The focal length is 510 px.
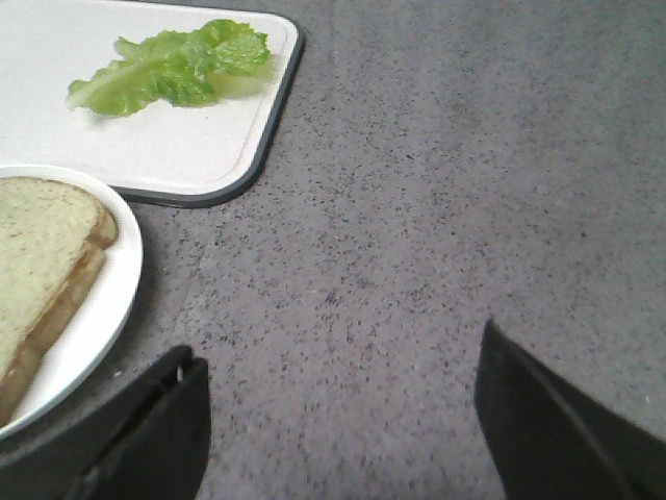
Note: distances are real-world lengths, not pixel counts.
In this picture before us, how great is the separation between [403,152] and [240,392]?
0.680ft

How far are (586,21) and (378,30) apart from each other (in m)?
0.203

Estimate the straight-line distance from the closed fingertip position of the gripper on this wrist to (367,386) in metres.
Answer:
0.157

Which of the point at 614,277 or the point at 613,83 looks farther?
the point at 613,83

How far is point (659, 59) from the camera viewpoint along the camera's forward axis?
0.457 metres

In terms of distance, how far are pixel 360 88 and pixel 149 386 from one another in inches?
14.61

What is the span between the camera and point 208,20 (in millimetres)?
479

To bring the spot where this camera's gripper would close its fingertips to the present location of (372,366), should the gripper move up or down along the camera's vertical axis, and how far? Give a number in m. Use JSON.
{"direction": "down", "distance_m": 0.036}

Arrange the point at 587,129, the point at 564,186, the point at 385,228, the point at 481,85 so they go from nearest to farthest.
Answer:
the point at 385,228
the point at 564,186
the point at 587,129
the point at 481,85

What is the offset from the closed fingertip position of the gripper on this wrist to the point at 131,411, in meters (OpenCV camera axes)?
(-0.035, -0.004, -0.032)

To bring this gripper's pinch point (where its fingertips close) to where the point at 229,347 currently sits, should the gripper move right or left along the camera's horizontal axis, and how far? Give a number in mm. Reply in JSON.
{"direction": "left", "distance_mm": 57}

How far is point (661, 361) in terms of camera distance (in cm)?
27.7

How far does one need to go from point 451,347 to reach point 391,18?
0.347 meters

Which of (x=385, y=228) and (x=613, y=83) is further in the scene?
(x=613, y=83)

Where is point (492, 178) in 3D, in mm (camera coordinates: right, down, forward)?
(115, -42, 362)

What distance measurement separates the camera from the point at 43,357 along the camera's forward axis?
0.859ft

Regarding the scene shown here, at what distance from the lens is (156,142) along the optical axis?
37.2 cm

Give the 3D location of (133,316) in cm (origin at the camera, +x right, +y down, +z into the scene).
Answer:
(-11.0, 4.4, 28.8)

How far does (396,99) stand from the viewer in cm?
41.7

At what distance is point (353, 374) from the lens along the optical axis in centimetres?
27.0

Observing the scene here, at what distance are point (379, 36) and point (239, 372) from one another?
342 millimetres

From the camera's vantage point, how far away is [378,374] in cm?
27.0

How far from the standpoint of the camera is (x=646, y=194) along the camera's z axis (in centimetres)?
35.4

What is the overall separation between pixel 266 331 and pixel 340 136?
170mm

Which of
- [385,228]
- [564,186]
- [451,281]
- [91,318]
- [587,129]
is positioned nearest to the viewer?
[91,318]

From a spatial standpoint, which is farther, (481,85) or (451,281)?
(481,85)

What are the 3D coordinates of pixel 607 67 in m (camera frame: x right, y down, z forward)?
(0.241, -0.148, 0.449)
